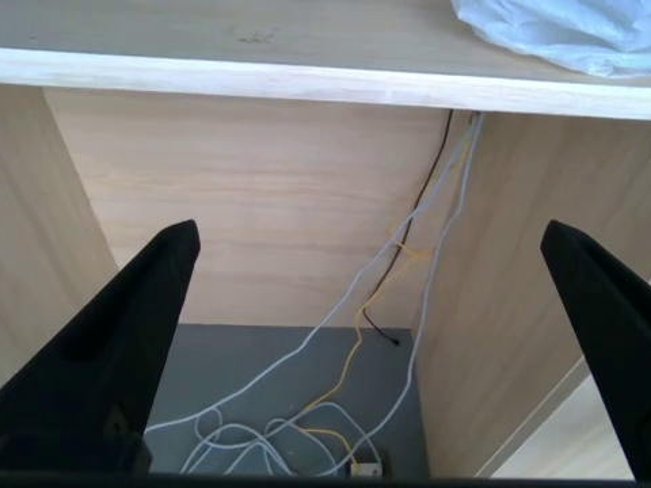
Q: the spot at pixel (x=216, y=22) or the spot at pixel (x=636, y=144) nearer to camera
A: spot at pixel (x=216, y=22)
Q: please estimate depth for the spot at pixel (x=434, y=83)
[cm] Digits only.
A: 22.2
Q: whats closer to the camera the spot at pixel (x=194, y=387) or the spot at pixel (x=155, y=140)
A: spot at pixel (x=155, y=140)
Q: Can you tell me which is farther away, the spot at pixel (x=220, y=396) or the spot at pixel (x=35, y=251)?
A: spot at pixel (x=220, y=396)
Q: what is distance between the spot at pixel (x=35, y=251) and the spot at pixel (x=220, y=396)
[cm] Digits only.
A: 54.5
